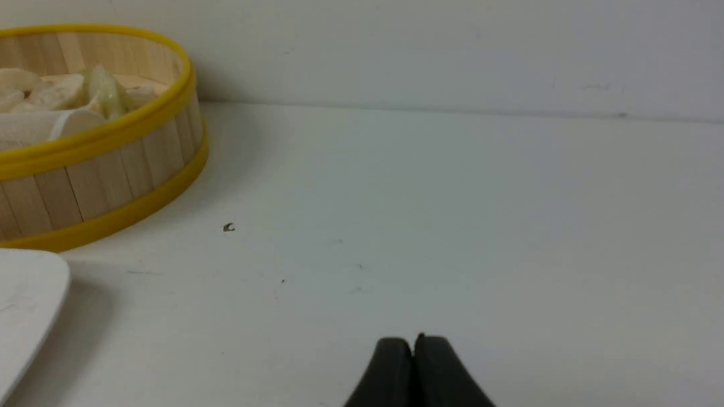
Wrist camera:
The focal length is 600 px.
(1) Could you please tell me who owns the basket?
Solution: Sorry, I can't tell from the photo.
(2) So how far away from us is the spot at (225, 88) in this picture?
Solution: 589 millimeters
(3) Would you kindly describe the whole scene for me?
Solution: A mostly empty white surface with a few small dark marks fills the view, with a pale wall or panel behind it. At the left, a round, light wood-coloured basket with yellow rims holds pale items, and a white, curved-edged object is partly visible in front of it. The dark tips of a gripper point in from the bottom edge.
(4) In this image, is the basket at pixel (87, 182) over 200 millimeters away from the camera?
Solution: yes
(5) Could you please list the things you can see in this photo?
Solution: I can see a round slatted basket with yellow rims holding some pale items, part of a white plate-like object, and the dark tips of a gripper.
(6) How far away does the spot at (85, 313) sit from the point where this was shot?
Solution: 356 millimeters
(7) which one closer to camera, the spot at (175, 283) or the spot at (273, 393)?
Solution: the spot at (273, 393)
